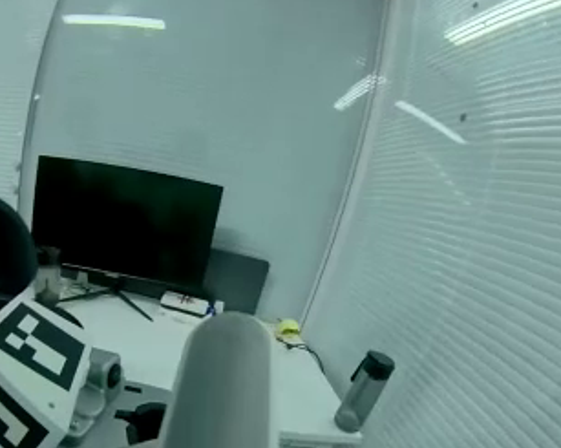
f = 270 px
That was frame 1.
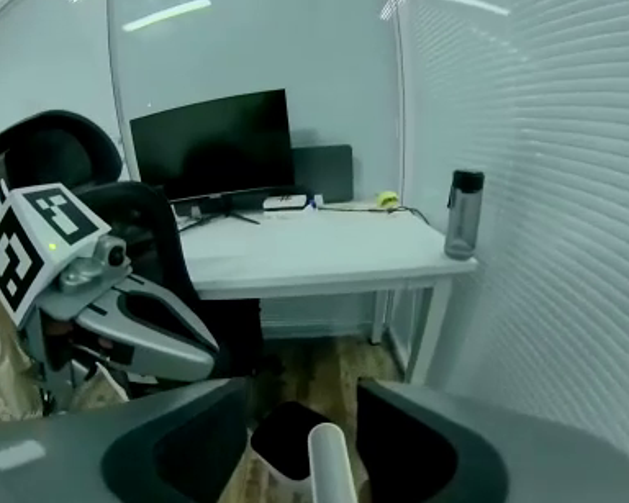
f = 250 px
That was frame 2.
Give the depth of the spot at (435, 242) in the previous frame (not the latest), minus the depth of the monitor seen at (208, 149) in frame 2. -13.6 centimetres
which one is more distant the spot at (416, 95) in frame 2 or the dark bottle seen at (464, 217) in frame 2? the spot at (416, 95) in frame 2
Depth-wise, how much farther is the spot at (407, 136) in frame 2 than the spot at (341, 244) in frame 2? about 30.5 centimetres
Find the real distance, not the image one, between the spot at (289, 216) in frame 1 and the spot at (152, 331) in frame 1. about 64.6 centimetres
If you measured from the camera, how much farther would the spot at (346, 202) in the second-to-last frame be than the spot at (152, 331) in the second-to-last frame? about 43.9 centimetres
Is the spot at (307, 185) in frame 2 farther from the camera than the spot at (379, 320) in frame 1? yep
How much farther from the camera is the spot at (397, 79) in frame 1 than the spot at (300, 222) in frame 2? 14.9 centimetres
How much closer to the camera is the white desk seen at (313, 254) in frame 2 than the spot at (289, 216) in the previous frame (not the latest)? 45.0 centimetres
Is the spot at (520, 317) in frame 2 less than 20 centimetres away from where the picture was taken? nope
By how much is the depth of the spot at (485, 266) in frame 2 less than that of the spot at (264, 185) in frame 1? 43.9 centimetres
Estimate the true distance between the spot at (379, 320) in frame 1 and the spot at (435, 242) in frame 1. about 26.8 centimetres
